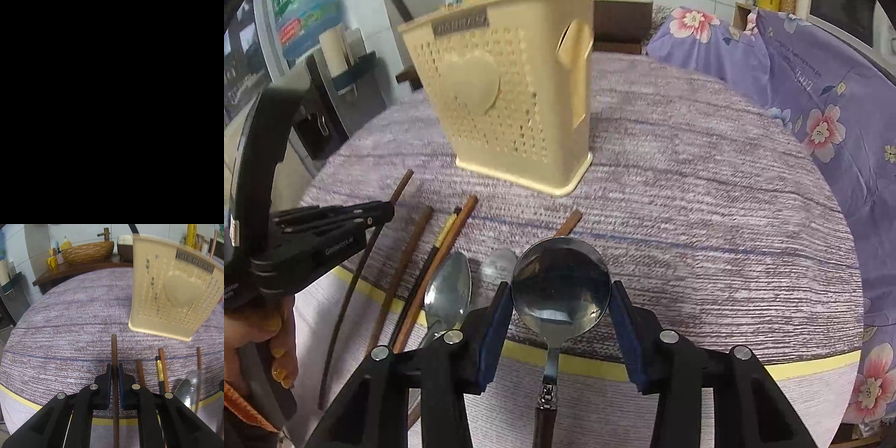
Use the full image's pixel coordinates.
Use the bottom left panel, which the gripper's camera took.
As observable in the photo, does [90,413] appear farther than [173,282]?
No

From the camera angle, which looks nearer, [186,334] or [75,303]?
[186,334]

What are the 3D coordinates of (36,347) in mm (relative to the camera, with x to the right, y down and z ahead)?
(-156, 22, 175)

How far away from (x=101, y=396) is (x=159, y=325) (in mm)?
145

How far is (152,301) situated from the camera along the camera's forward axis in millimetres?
134

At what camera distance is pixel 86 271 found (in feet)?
1.75

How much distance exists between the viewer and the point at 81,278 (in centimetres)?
35.8

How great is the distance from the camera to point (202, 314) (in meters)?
0.12

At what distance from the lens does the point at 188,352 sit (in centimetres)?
15.6

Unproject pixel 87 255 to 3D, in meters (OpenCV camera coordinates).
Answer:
(-0.152, -0.487, 0.489)

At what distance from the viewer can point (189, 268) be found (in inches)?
2.95

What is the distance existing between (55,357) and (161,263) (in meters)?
0.21

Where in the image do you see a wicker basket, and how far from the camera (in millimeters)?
[88, 253], 480 millimeters

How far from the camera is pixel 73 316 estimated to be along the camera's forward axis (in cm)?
22.1

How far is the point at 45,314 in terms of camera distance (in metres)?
0.24

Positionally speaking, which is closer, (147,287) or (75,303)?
(147,287)

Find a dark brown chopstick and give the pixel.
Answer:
(114, 351)

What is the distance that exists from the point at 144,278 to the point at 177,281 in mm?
41

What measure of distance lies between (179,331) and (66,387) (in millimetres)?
207

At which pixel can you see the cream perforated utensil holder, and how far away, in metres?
(171, 296), 0.115 metres
